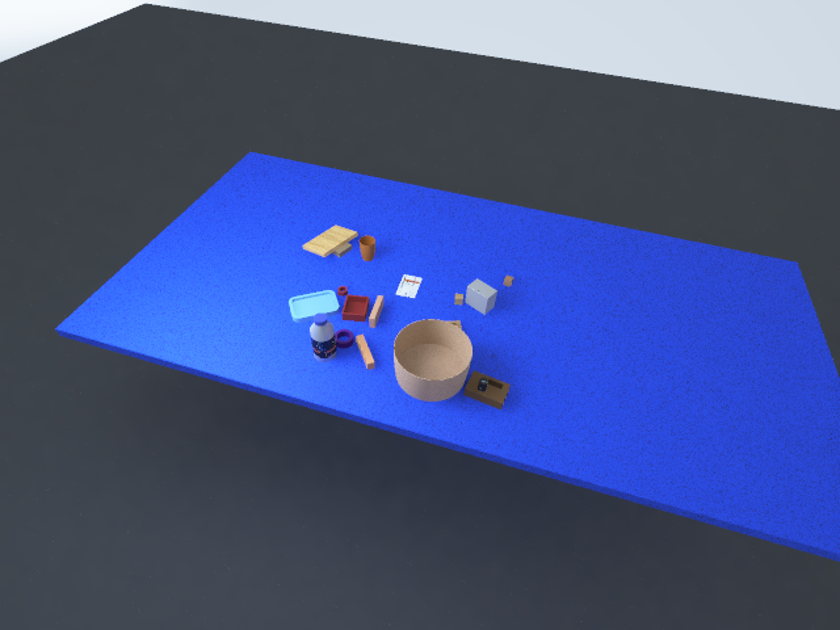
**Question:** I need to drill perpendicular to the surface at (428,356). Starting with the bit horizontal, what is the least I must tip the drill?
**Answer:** Roughly 90 deg

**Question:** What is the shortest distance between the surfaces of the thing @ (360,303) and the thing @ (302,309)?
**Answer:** Roughly 1.4 centimeters

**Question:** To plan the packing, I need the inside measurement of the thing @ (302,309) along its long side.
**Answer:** Roughly 10.7 centimeters

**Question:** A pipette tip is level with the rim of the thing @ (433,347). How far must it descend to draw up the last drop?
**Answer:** Roughly 8.2 centimeters

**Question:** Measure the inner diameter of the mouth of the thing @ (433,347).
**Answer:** Roughly 17.6 centimeters

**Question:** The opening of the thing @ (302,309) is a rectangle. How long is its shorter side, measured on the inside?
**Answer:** Roughly 6.7 centimeters

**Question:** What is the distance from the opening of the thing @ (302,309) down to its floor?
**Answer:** Roughly 0.8 centimeters

